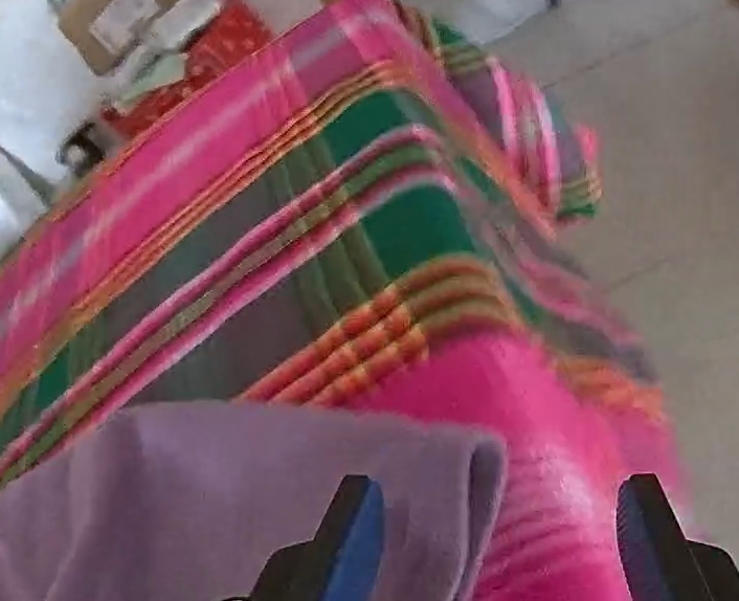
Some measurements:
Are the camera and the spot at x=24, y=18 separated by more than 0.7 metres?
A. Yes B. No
A
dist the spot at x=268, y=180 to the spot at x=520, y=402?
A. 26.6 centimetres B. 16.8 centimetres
B
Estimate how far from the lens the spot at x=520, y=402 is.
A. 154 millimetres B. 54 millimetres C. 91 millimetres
A
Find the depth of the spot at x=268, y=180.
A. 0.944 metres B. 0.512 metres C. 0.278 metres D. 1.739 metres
C
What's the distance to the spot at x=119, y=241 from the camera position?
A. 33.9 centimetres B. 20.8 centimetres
A
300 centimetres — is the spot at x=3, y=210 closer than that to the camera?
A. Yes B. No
A
